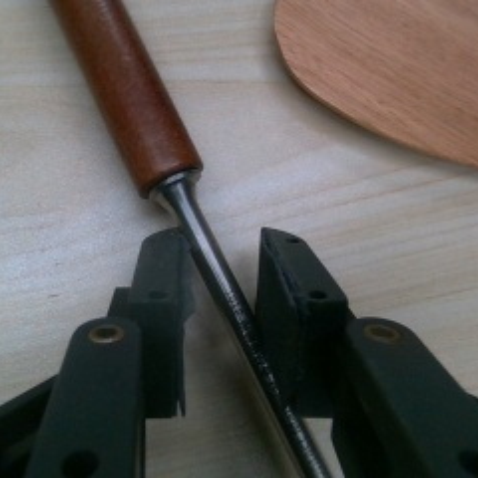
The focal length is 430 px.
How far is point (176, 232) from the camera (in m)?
0.092
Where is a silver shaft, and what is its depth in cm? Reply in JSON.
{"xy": [174, 192], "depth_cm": 8.9}
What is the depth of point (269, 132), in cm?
12.0
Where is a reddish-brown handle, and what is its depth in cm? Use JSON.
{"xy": [146, 124], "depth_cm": 10.2}
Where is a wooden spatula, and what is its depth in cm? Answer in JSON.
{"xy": [465, 76], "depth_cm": 12.1}
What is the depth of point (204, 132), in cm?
11.9
